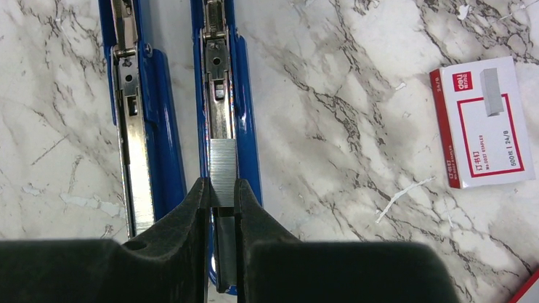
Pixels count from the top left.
* **sideways offset of the white cardboard staple box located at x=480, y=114 from fingertips (inches; use signs: + is right):** 5
* **which closer to hand, the blue stapler located at x=138, y=70 or the red label located at x=463, y=81:** blue stapler
